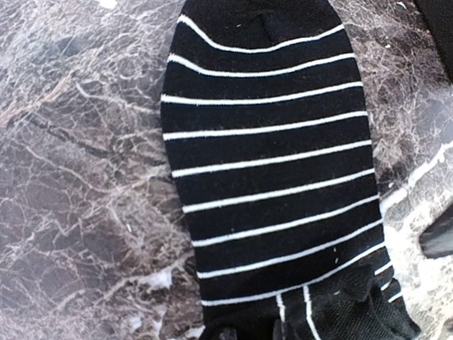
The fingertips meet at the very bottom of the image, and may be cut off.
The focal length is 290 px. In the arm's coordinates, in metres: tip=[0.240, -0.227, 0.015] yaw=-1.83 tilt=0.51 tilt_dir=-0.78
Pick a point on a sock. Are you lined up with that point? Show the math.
Sock: pixel (265, 117)
Going straight down, the gripper lands at: (252, 330)
Error right in the picture ≈ 0.006 m
Error up in the picture ≈ 0.073 m
Picture right, in the arm's axes = (cos(yaw), sin(yaw)) = (cos(-1.83), sin(-1.83)) = (-0.256, -0.967)
Picture up, in the arm's axes = (-sin(yaw), cos(yaw)) = (0.967, -0.256)
Move = error right × picture right + error up × picture up = 0.006 × (-0.256, -0.967) + 0.073 × (0.967, -0.256) = (0.069, -0.024) m
Goal = tip + move = (0.240, -0.227) + (0.069, -0.024) = (0.309, -0.251) m
Length of the move = √(0.069² + (-0.024)²) = 0.073 m
Lined up (within 0.02 m)? 0.073 ≥ 0.02, so no
